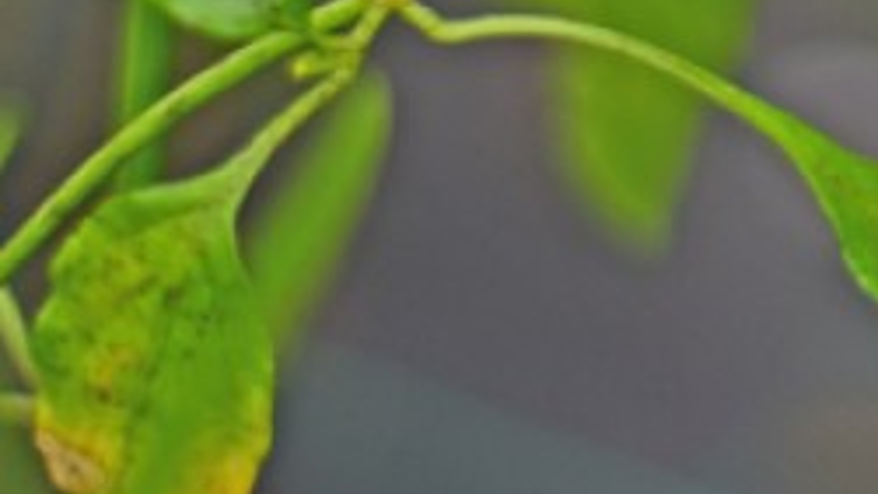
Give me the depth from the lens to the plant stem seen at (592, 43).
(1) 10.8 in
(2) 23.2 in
2
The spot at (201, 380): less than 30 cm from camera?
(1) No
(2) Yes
1
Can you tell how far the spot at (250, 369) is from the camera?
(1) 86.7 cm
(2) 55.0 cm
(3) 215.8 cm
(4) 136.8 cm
2
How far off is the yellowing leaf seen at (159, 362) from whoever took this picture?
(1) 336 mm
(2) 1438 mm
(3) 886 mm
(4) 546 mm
4
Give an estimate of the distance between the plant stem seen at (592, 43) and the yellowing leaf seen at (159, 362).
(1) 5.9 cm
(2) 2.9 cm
1
